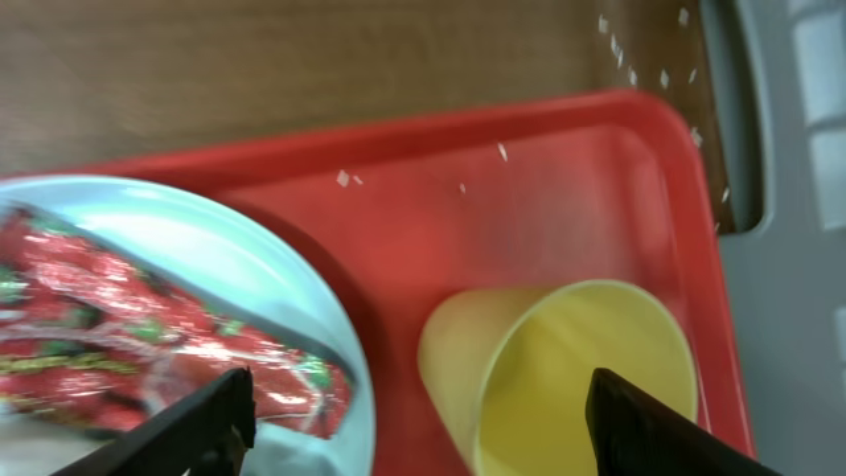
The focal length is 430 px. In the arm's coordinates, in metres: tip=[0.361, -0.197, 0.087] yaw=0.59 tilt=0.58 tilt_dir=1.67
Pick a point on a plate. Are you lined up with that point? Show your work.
Plate: at (187, 233)
Where the gripper would land: (357, 327)
Offset right in the picture ≈ -0.065 m
Offset up in the picture ≈ 0.038 m
Picture right, in the arm's axes = (cos(yaw), sin(yaw)) = (cos(0.59), sin(0.59)) = (0.831, 0.556)
Picture up, in the arm's axes = (-sin(yaw), cos(yaw)) = (-0.556, 0.831)
Move = offset right * picture right + offset up * picture up = -0.065 * (0.831, 0.556) + 0.038 * (-0.556, 0.831) = (-0.075, -0.005) m
Target = tip + move = (0.361, -0.197) + (-0.075, -0.005) = (0.286, -0.202) m
Distance to move = sqrt((-0.075)^2 + (-0.005)^2) = 0.075 m
Lined up (within 0.02 m)? 0.075 >= 0.02, so no
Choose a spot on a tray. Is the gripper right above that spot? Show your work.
Tray: at (542, 192)
Where the gripper would land: (357, 327)
Offset right in the picture ≈ 0.091 m
Offset up in the picture ≈ 0.063 m
Picture right, in the arm's axes = (cos(yaw), sin(yaw)) = (cos(0.59), sin(0.59)) = (0.831, 0.556)
Picture up, in the arm's axes = (-sin(yaw), cos(yaw)) = (-0.556, 0.831)
Move = offset right * picture right + offset up * picture up = 0.091 * (0.831, 0.556) + 0.063 * (-0.556, 0.831) = (0.041, 0.103) m
Target = tip + move = (0.361, -0.197) + (0.041, 0.103) = (0.402, -0.094) m
Distance to move = sqrt(0.041^2 + 0.103^2) = 0.111 m
Lined up (within 0.02 m)? 0.111 >= 0.02, so no
